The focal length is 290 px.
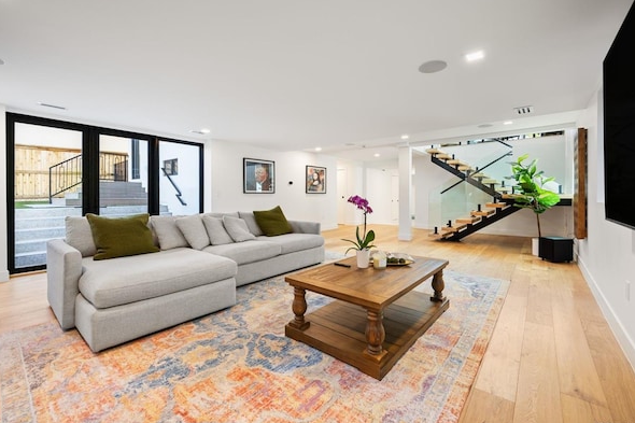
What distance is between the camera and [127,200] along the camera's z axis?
5.03 m

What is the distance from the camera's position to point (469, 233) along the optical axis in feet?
21.2

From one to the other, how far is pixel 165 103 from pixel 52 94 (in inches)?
44.9

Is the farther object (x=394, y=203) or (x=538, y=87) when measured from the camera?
(x=394, y=203)

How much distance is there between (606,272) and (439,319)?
1.64 metres

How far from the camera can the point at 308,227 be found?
466cm

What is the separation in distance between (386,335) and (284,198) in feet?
18.8

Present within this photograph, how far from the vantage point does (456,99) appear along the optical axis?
3404mm

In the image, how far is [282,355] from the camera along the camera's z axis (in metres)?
1.97

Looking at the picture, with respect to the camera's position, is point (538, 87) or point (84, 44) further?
point (538, 87)

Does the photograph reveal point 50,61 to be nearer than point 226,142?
Yes

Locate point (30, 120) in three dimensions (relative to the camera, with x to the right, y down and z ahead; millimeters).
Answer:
(-4004, -1280, 4036)

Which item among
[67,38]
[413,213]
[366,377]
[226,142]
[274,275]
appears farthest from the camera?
[413,213]

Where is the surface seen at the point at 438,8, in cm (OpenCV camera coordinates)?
(75, -126, 174)

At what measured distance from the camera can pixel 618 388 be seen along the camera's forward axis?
5.29ft

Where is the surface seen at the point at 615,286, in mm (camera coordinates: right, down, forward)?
(2458, 621, 2320)

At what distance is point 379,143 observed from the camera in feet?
21.7

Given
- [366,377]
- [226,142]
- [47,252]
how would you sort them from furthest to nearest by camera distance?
[226,142] > [47,252] > [366,377]

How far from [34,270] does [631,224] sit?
6.35m

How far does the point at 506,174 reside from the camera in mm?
6480

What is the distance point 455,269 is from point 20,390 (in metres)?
4.42

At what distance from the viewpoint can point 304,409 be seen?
1483 mm

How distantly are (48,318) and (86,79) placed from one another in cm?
228
